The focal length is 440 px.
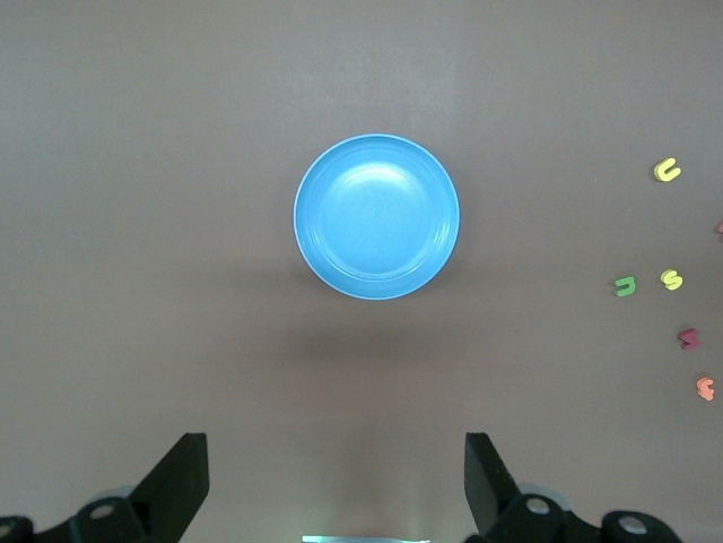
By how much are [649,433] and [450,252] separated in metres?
0.40

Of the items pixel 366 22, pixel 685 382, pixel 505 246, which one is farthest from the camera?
pixel 685 382

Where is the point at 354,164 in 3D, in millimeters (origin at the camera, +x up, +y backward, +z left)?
(133, -521, 13)

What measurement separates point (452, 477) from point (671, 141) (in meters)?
0.52

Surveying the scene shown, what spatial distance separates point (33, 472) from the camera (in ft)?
2.06

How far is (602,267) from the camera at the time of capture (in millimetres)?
556

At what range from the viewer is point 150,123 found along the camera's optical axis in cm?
51.8

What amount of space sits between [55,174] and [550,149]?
60.3 centimetres

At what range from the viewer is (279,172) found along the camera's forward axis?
1.740 ft

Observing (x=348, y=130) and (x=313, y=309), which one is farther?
(x=313, y=309)

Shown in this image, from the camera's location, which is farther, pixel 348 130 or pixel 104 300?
pixel 104 300

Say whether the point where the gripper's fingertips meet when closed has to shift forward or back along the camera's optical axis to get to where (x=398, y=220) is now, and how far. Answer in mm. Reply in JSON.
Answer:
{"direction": "forward", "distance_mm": 373}

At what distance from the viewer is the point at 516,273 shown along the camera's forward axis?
1.832 feet

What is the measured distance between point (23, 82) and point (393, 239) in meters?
0.47

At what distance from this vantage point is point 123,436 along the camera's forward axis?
0.61 meters

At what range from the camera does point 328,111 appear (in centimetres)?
51.4

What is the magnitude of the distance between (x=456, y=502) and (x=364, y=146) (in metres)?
0.52

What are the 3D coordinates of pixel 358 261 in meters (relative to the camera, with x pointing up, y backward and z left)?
(0.018, -0.547, 0.008)

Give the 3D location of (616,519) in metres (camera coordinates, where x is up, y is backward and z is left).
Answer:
(-0.055, -0.098, -0.057)

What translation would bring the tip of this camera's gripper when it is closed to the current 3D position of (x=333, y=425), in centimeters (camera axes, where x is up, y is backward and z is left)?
(-14.5, -44.3, 3.3)

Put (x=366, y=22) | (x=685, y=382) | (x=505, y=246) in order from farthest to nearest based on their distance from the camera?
(x=685, y=382), (x=505, y=246), (x=366, y=22)

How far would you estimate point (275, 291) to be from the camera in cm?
56.4

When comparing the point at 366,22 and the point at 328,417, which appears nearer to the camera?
the point at 366,22

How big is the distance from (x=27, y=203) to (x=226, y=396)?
0.35 m

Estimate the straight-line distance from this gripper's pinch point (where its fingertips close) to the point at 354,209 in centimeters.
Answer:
39.6

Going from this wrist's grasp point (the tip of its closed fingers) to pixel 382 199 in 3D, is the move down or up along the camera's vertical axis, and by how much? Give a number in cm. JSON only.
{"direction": "up", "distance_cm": 15.5}

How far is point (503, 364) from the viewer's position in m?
0.59
